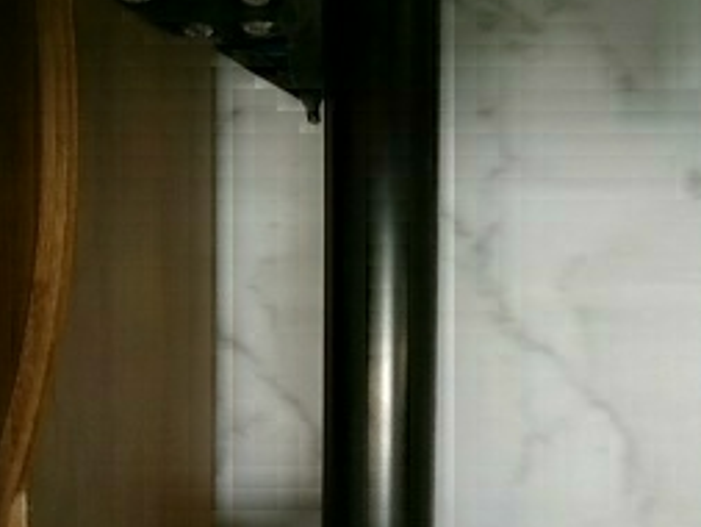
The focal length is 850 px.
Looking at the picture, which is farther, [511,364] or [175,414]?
[511,364]

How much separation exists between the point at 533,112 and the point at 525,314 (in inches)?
2.13

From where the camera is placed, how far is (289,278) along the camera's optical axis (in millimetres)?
239

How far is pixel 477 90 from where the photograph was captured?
22.9cm

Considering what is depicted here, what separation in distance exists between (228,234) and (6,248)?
11.1 cm

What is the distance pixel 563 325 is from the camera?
0.749ft

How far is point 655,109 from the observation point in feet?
0.730

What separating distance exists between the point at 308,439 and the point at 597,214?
0.100m

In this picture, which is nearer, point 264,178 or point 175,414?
point 175,414

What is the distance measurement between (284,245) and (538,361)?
77mm

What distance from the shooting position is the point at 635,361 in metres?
0.226

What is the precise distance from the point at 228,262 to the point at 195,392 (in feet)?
0.128

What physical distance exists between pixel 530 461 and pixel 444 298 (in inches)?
1.98

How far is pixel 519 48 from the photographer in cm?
22.7

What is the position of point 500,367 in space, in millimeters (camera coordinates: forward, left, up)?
(231, -41, -28)

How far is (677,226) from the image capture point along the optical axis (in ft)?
0.731

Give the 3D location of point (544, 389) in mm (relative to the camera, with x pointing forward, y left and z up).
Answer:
(230, -52, -34)

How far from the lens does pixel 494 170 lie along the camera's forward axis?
0.753 feet

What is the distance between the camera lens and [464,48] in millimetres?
230

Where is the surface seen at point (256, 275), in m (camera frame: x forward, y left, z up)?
(0.241, 0.026, -0.004)
